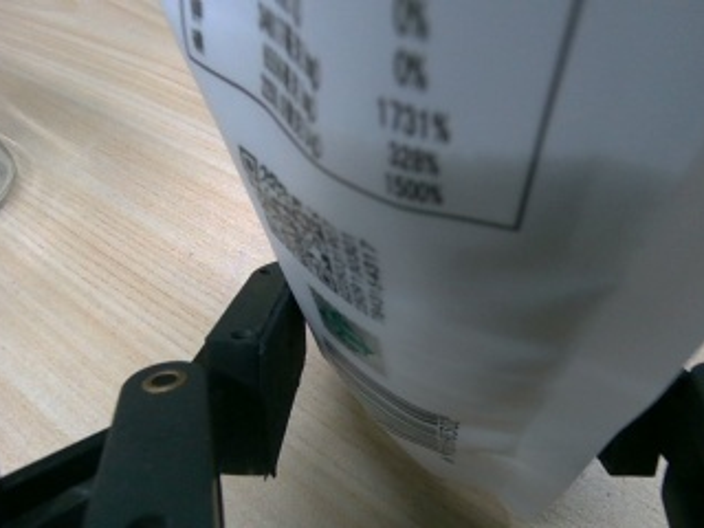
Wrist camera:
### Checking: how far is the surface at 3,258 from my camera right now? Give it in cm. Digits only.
15.4

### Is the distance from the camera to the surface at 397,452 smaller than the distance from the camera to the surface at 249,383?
Nope

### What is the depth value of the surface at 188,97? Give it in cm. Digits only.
19.3

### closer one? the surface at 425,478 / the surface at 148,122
surface at 425,478

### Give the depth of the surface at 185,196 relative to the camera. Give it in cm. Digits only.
16.2

